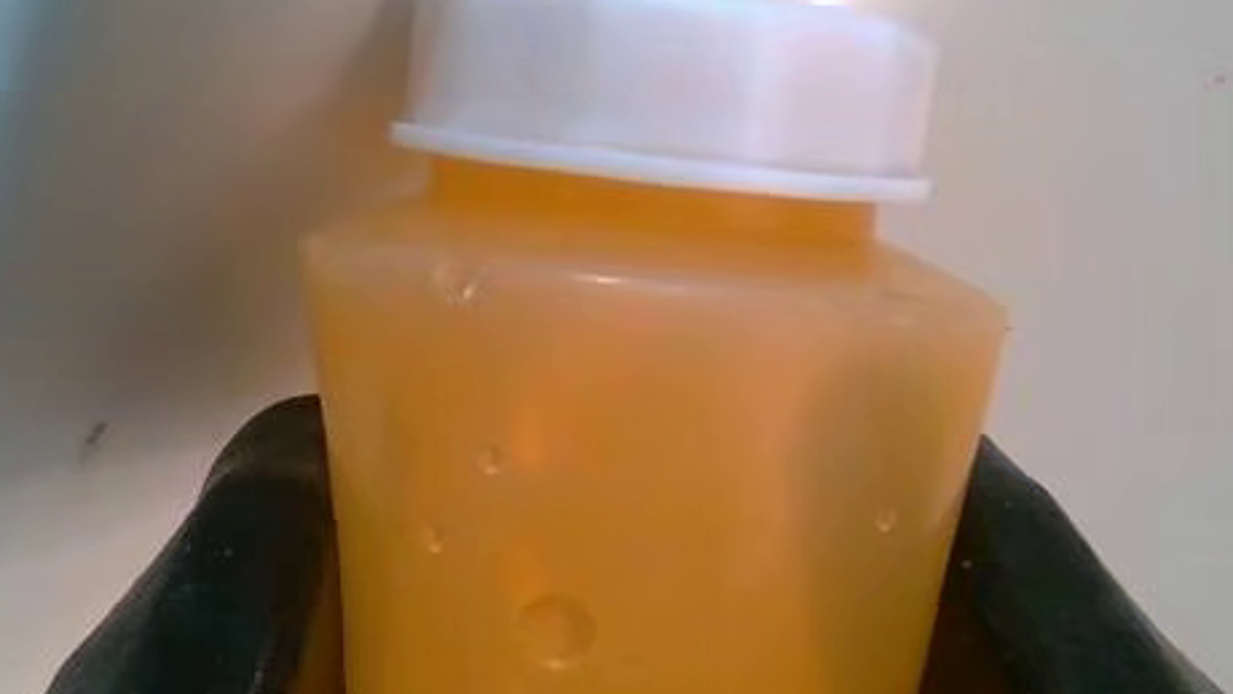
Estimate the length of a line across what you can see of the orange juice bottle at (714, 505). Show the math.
Real size ≈ 3.9 cm
Edge pixels: (336, 505), (958, 505)
Size in pixels = 958 - 336 = 622 px
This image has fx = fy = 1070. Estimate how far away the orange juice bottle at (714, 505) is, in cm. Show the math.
Distance = focal length * real size / size in pixels = 1070 * 3.9 / 622 = 6.7 cm
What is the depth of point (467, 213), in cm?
6.5
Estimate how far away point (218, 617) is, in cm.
6.3
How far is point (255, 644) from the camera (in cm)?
6.1
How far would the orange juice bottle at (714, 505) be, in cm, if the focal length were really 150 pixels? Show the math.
Distance = focal length * real size / size in pixels = 150 * 3.9 / 622 = 0.9 cm
